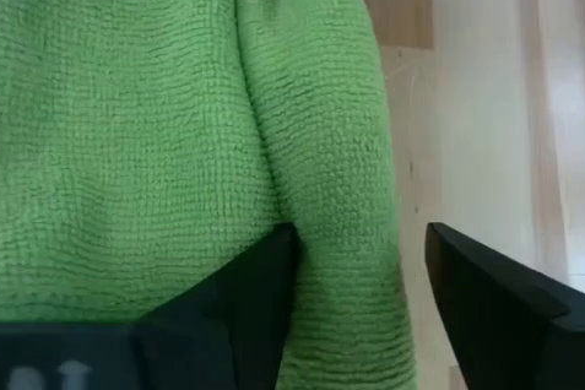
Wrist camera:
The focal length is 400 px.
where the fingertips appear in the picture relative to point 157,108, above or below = Below.
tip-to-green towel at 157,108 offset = Left by 5.7 cm, up by 3.4 cm and forward by 1.7 cm.
